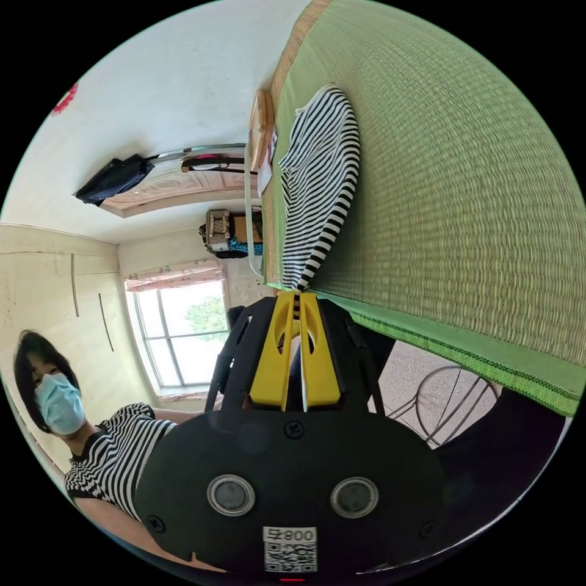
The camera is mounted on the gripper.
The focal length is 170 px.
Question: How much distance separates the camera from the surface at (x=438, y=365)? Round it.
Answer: I'd estimate 60 cm.

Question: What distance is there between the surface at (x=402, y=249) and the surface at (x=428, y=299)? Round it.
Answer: ~6 cm

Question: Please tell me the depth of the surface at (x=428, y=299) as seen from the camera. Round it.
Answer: Close to 14 cm.

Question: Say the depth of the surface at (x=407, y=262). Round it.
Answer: The depth is 16 cm.

